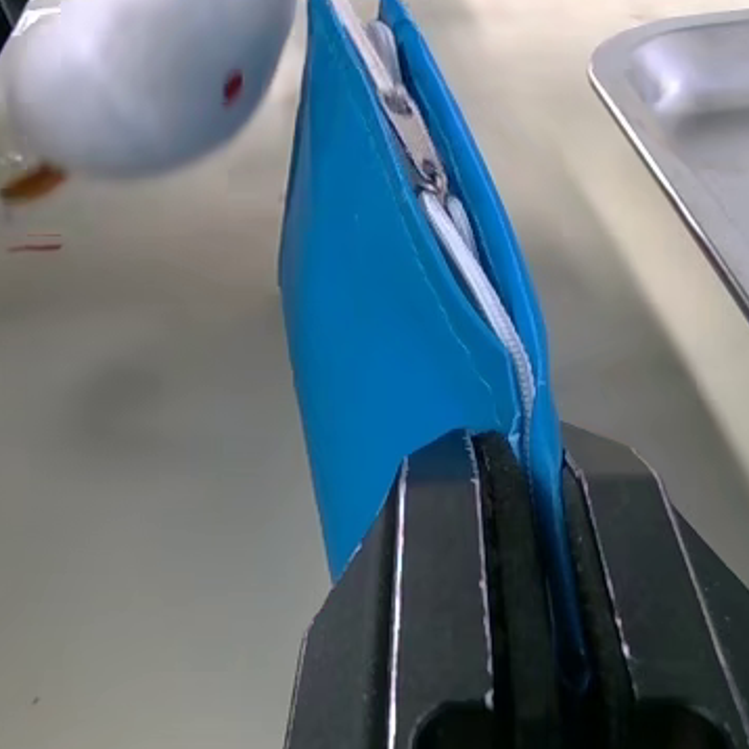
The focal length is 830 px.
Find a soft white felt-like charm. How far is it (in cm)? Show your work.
Location: (151, 67)
Opposite edges: (13, 51), (281, 51)
Apparent span = 281 - 13 = 268 px
True span ~ 5.4 cm
Depth = focal length * true span / apparent span = 830 * 5.4 / 268 = 16.7 cm
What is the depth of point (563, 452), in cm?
8.0
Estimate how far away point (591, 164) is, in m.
0.265
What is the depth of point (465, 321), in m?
0.105
